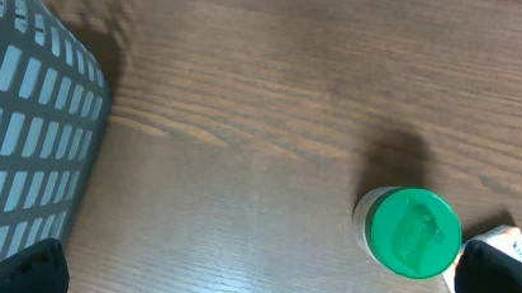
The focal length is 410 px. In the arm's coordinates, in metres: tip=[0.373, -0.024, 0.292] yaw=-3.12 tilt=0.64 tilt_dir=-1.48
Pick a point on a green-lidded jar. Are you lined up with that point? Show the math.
Green-lidded jar: pixel (404, 220)
Spot straight below the gripper: (270, 212)
Offset right in the image ~ 0.100 m
Offset up in the image ~ -0.001 m
Image right, in the arm's axes = (cos(yaw), sin(yaw)) = (cos(-3.12), sin(-3.12)) = (-1.000, -0.022)
Image up, in the arm's axes = (-sin(yaw), cos(yaw)) = (0.022, -1.000)
Move = offset right * image right + offset up * image up = 0.100 * (-1.000, -0.022) + (-0.001) * (0.022, -1.000) = (-0.100, -0.001) m
Goal = tip + move = (0.373, -0.024) + (-0.100, -0.001) = (0.273, -0.025) m
Length of the move = sqrt((-0.100)**2 + (-0.001)**2) = 0.100 m
Lined up (within 0.02 m)? 0.100 >= 0.02, so no
